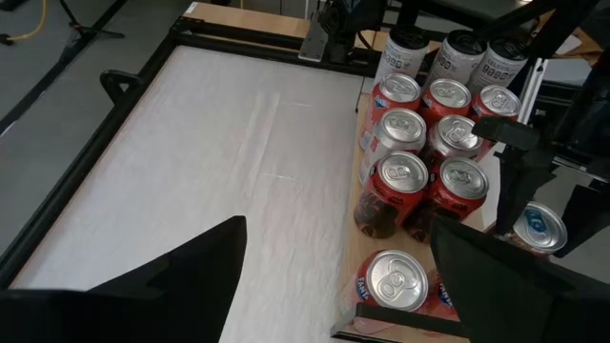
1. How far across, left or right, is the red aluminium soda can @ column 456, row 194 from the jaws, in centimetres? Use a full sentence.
The left/right gap between the gripper fingers and the red aluminium soda can @ column 456, row 194 measures 14.7 cm right.
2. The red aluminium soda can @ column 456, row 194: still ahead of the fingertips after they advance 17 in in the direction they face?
Nope
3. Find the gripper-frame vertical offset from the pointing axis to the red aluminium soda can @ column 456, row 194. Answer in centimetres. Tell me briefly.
You'd move 7.7 cm down.
